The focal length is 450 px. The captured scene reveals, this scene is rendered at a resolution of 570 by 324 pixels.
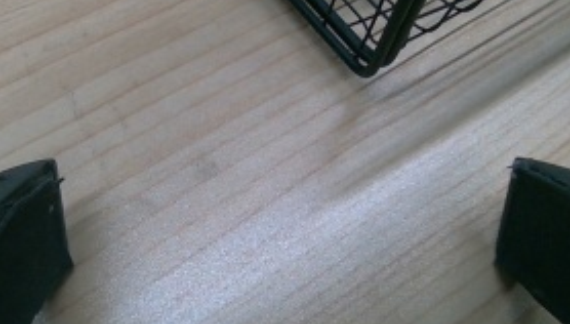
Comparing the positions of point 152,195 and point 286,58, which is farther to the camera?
point 286,58

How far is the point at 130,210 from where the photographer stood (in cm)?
10.0

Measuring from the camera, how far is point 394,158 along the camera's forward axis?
0.11 meters

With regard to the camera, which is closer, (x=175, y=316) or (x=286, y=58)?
(x=175, y=316)

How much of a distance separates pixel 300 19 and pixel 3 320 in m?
0.10

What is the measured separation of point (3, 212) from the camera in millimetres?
63

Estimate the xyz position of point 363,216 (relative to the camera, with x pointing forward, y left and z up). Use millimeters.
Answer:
(106, -18, -13)

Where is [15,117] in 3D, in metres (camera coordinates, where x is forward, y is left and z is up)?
(0.106, 0.069, 0.011)

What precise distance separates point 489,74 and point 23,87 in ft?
0.41

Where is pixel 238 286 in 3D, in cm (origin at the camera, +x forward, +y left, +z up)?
(9.6, 1.0, -2.7)

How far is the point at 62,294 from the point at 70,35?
0.234 ft

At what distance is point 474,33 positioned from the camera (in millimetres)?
133

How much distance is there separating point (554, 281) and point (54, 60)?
4.87 inches

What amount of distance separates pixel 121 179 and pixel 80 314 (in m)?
0.03

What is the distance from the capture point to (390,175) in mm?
111

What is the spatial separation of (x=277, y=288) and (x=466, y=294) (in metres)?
0.04

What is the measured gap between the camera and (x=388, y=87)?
0.12 m

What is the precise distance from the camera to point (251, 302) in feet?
0.31

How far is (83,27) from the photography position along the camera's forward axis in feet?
0.40

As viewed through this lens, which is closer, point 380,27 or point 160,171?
point 160,171

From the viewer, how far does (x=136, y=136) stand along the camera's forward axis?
0.11m
